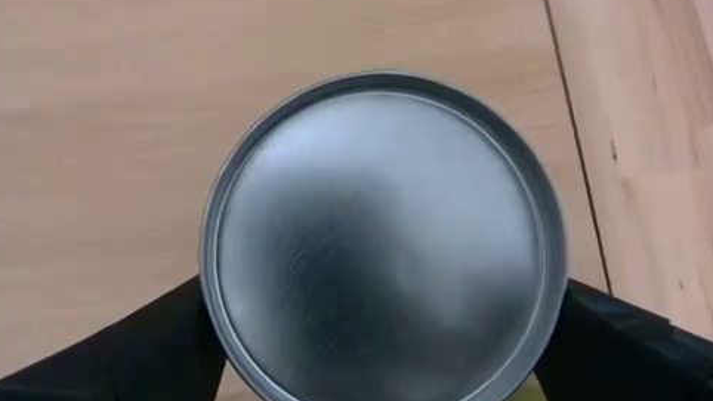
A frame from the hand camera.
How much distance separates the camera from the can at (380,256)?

From the viewpoint of this photo, the can at (380,256) is 94 mm away.

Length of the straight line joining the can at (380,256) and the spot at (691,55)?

The direct distance between the can at (380,256) and the spot at (691,55) works out to 264 mm.

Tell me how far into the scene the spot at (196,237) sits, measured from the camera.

The spot at (196,237) appears at a camera distance of 189 mm.

